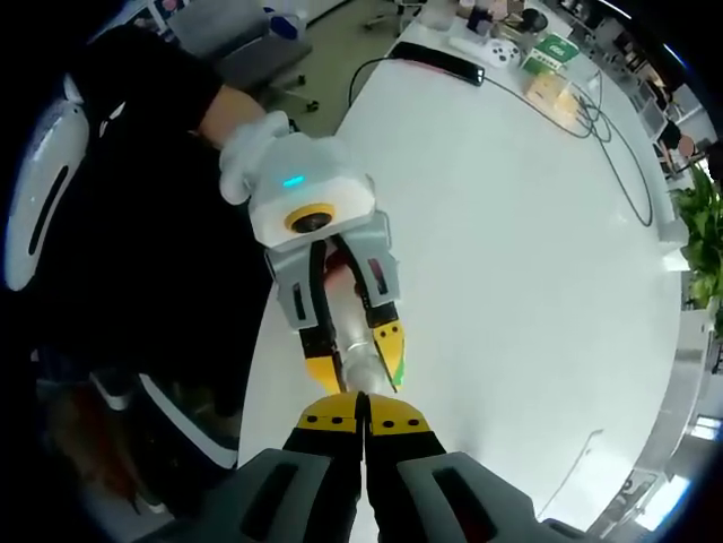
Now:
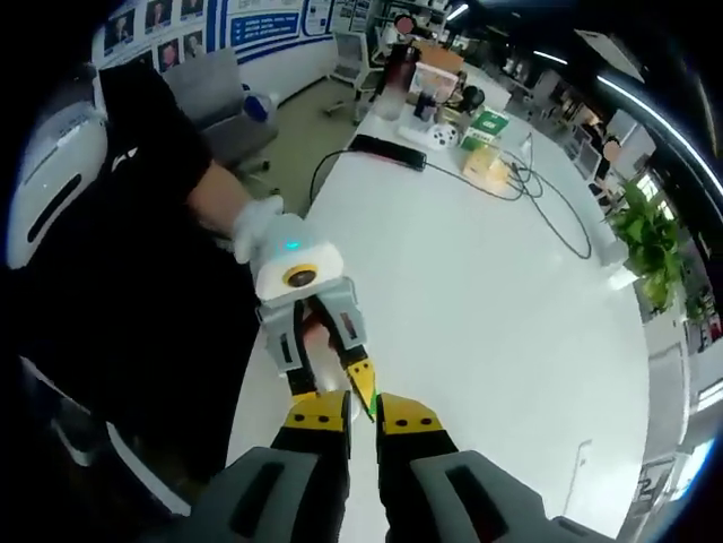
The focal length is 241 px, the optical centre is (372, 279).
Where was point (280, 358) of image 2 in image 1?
[292, 313]
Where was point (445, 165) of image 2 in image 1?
[507, 84]
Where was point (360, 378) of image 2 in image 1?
[387, 344]
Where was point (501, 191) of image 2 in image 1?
[569, 125]
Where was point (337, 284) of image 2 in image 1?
[367, 221]
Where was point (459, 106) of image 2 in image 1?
[518, 26]
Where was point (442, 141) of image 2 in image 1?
[502, 58]
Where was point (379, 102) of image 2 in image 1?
[423, 11]
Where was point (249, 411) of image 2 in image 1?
[265, 363]
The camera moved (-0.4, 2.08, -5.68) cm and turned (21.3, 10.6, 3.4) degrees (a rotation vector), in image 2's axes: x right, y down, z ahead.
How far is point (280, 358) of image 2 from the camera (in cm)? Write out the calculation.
In image 1: (292, 313)
Lens distortion: too large to triangulate
Depth ≈ 18.4 cm
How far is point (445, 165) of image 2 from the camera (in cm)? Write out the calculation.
In image 1: (507, 84)
Lens distortion: too large to triangulate
Depth ≈ 48.9 cm
